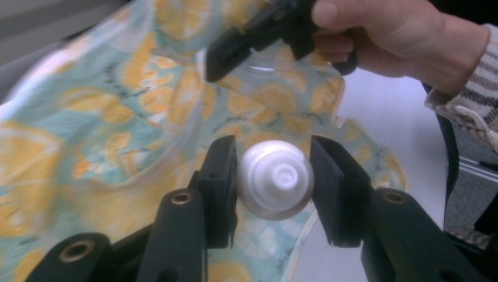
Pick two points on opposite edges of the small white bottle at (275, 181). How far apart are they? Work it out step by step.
True span ≈ 2.8 cm
Endpoints: (275, 140), (275, 219)
Span in the image = 219 − 140 = 79 px
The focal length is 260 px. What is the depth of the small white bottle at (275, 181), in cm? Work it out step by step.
Distance = focal length × true span ÷ span in the image = 260 × 2.8 ÷ 79 = 9.2 cm
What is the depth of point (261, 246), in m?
0.235
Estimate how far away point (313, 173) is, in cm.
9.5
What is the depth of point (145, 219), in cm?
25.5
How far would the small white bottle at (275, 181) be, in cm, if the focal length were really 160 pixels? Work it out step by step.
Distance = focal length × true span ÷ span in the image = 160 × 2.8 ÷ 79 = 5.7 cm
